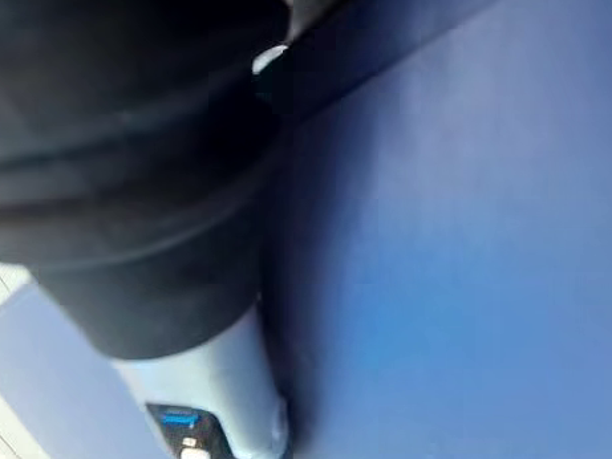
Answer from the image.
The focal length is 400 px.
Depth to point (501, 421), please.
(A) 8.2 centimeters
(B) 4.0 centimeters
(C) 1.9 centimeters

(A) 8.2 centimeters

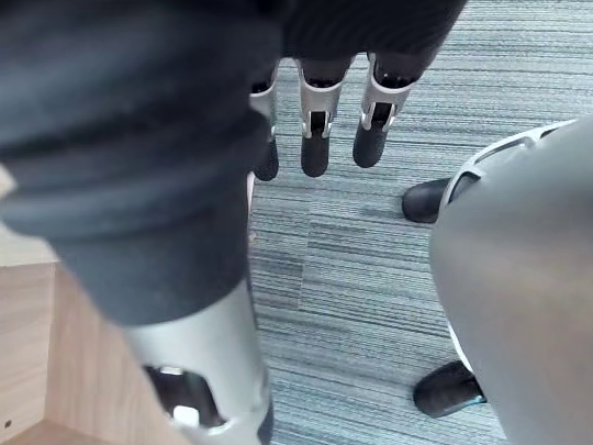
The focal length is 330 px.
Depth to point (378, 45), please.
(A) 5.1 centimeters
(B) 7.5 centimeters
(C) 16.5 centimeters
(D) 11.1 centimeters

(B) 7.5 centimeters

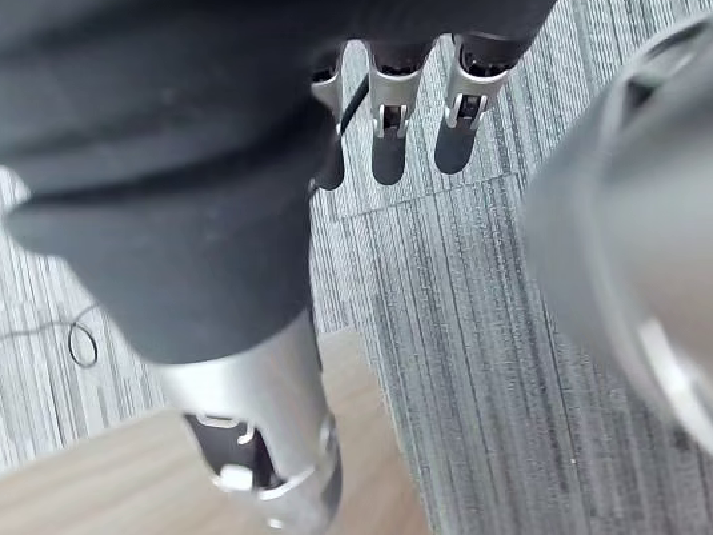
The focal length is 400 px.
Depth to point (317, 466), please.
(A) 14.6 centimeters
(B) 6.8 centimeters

(B) 6.8 centimeters

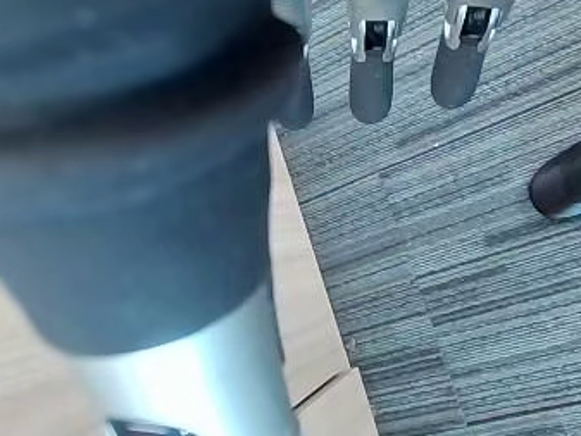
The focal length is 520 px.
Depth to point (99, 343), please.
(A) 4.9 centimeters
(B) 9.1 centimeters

(A) 4.9 centimeters

